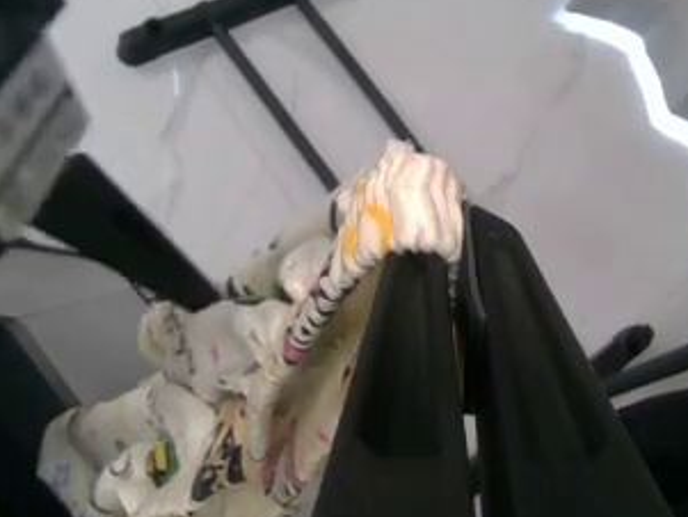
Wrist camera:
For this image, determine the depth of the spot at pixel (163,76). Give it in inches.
approx. 40.5 in

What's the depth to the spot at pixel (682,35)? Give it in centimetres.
approx. 119.7 cm

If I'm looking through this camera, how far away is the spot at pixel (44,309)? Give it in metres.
approx. 0.634 m

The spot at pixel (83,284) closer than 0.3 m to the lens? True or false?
false

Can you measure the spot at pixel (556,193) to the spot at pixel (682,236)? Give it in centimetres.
approx. 22.9 cm

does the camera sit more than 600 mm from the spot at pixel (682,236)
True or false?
true

